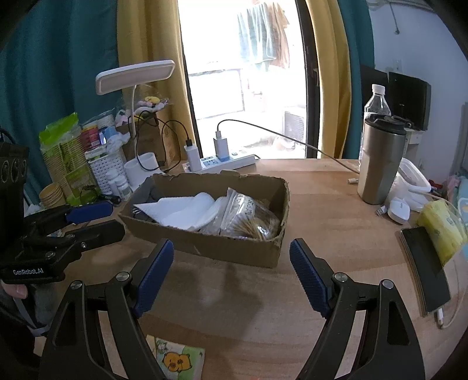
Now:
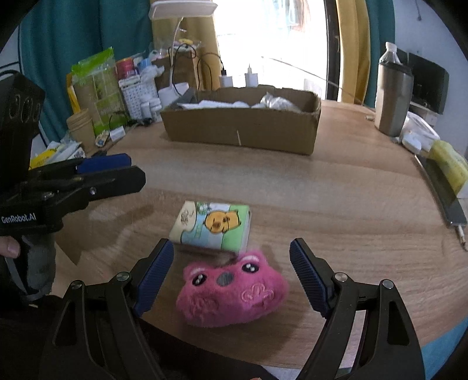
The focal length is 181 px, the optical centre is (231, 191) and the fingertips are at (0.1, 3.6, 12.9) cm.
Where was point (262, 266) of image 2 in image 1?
out of view
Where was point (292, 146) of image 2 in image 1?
[253, 262]
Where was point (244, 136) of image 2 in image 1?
[203, 251]
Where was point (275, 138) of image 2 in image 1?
[235, 256]
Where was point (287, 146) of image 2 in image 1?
[248, 262]
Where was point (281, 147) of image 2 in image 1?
[242, 262]
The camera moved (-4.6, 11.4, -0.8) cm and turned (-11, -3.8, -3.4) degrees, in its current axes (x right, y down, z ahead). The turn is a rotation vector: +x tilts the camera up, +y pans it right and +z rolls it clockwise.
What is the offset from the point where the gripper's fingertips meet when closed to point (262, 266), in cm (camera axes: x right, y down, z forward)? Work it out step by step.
Match in image 1: out of view, so can't triangulate
Depth ≈ 11.7 cm
Right of the camera ≈ 2.2 cm
Down from the camera ≈ 5.3 cm
From the fingertips = (right, down, depth) − fingertips = (2.2, 5.3, 11.7) − (0.1, 3.6, 12.9) = (2.1, 1.7, -1.2) cm
Between the fingers? maybe
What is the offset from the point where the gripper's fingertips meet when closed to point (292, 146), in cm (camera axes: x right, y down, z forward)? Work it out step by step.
Match in image 1: (253, 262)
Lens distortion: too large to triangulate
Depth ≈ 24.1 cm
Right of the camera ≈ 8.6 cm
Down from the camera ≈ -6.5 cm
From the fingertips = (right, down, depth) − fingertips = (8.6, -6.5, 24.1) − (0.1, 3.6, 12.9) = (8.5, -10.1, 11.2) cm
Between the fingers? no
